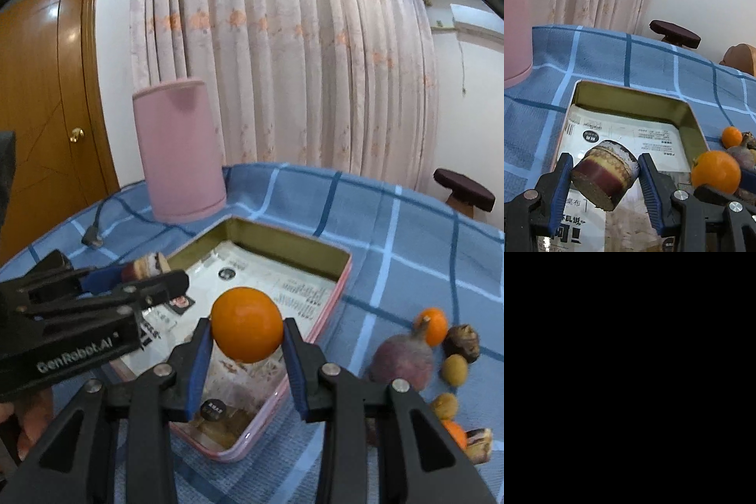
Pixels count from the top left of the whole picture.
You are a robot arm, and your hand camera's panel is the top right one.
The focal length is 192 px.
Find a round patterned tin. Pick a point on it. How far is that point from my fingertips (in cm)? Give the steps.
Where the fingertips would meet: pixel (603, 159), depth ≈ 13.1 cm
Round patterned tin: pixel (605, 178), depth ≈ 9.4 cm
Forward = object depth - fingertip depth = 9.4 - 13.1 = -3.7 cm
Right of the fingertips ≈ 0.1 cm
Down from the fingertips ≈ 0.1 cm
Straight-line distance = √(forward² + right² + down²) = √((-3.7)² + 0.1² + 0.1²) = 3.7 cm
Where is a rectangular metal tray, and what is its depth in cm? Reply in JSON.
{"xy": [633, 97], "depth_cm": 24.3}
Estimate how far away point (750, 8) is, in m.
1.626
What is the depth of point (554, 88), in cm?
28.3
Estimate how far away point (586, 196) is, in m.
0.107
